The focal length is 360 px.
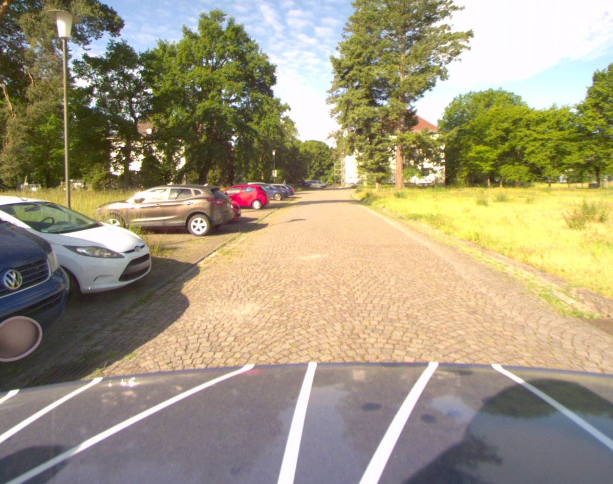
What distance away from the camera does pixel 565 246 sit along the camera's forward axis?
8453 mm

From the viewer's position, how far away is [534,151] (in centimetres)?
3939

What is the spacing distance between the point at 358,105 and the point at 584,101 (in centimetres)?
2169

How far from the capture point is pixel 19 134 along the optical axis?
2456cm

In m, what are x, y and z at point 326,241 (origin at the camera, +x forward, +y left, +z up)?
(10.05, -0.57, 0.04)

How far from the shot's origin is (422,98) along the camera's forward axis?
3953 cm

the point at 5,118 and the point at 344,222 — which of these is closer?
the point at 344,222

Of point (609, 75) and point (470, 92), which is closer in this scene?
point (609, 75)

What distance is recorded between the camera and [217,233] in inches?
488

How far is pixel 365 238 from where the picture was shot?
34.5ft

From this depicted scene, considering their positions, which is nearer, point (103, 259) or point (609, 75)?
point (103, 259)

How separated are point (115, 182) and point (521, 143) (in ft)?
170

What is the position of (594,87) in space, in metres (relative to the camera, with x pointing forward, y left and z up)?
(30.71, -26.63, 14.12)

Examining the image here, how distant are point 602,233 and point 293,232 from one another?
9171 millimetres

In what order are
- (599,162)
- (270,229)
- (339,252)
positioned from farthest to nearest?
(599,162), (270,229), (339,252)

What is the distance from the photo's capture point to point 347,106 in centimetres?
4171

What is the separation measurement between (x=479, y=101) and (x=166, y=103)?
51.1 meters

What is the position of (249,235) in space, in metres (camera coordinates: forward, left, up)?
(12.28, 1.93, 0.26)

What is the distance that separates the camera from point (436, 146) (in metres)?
40.3

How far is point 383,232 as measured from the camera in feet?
38.4

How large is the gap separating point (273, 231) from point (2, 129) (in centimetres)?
2672

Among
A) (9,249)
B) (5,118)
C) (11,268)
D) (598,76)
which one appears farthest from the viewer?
(598,76)

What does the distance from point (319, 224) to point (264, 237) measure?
10.3ft
